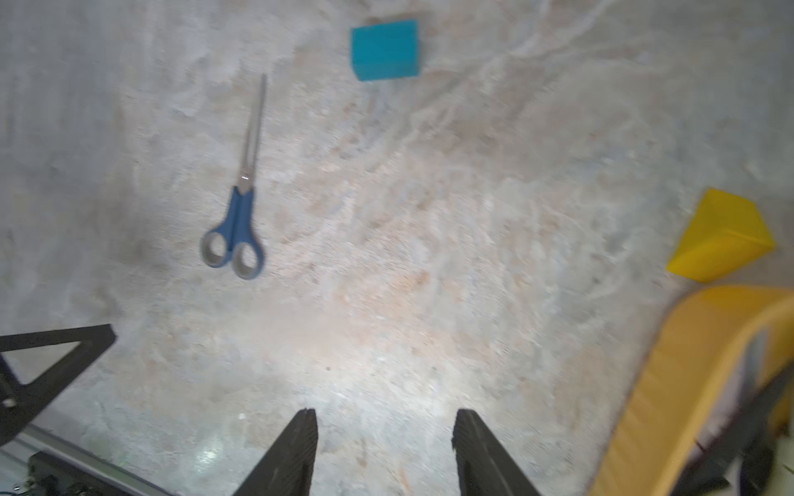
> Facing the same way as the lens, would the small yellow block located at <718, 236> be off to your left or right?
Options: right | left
right
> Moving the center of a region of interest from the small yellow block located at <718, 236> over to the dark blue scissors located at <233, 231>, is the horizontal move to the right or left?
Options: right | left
left
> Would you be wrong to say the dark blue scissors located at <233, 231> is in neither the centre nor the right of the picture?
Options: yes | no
no
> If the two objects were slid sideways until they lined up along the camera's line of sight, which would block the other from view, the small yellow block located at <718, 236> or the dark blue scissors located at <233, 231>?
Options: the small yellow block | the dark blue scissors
the small yellow block
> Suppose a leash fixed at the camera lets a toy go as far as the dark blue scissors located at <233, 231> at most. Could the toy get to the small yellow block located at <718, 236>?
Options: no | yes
yes
